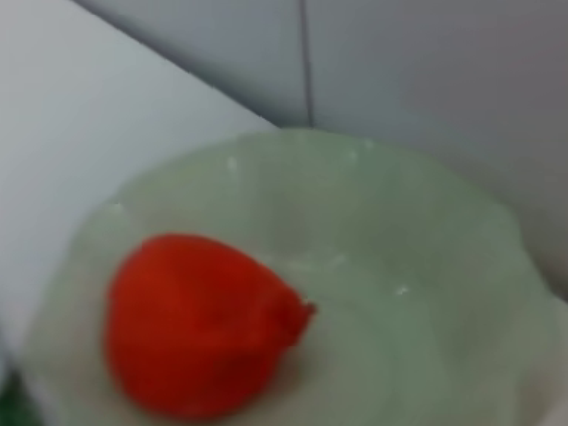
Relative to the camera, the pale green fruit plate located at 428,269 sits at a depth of 43.3 centimetres.
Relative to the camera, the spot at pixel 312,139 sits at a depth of 45.7 centimetres.
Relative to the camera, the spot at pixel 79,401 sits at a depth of 38.2 centimetres.
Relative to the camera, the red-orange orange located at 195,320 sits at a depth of 36.6 centimetres.
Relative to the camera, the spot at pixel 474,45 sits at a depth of 40.6 centimetres.
